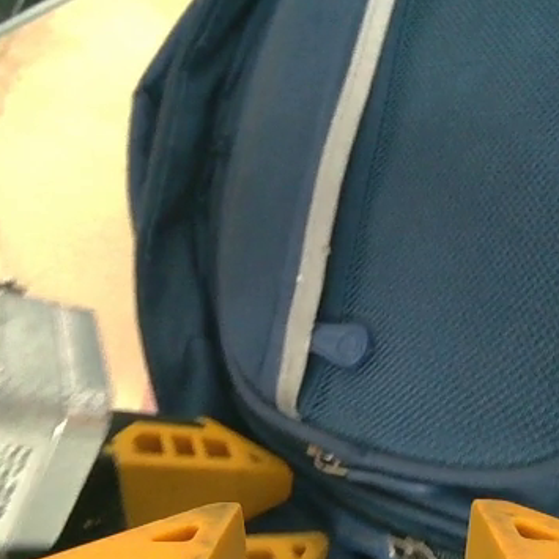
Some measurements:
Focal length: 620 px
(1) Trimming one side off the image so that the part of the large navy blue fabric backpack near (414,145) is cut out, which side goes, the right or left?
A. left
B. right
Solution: B.
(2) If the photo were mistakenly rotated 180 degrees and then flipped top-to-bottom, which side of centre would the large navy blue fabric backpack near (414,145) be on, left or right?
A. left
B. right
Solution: A.
